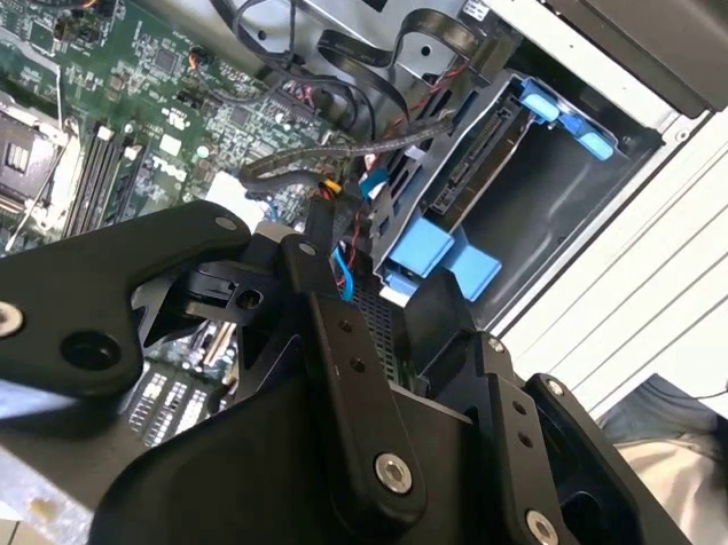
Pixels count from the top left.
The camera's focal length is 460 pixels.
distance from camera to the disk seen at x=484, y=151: 20.4 centimetres
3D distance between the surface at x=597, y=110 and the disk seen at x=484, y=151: 4.8 centimetres
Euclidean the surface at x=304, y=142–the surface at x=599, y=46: 21.2 centimetres
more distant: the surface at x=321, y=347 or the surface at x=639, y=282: the surface at x=639, y=282
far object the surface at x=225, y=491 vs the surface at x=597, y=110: the surface at x=597, y=110
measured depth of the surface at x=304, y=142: 33.2 centimetres
